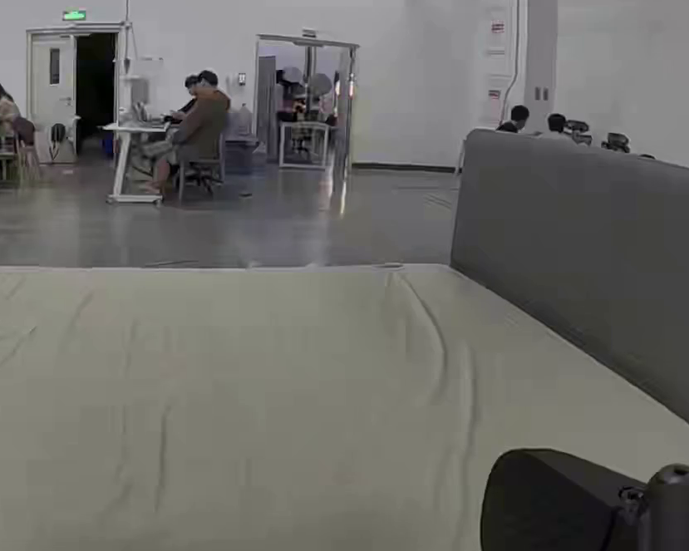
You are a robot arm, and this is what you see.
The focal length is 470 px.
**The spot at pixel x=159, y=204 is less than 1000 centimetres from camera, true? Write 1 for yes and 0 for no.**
1

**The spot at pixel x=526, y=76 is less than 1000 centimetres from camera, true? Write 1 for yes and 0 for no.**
1

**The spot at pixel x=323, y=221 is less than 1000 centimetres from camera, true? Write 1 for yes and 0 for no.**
1

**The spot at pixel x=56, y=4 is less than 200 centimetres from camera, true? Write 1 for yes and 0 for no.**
0

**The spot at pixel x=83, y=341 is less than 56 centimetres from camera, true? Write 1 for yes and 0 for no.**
0

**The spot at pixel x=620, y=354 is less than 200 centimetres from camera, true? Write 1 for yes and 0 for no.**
1

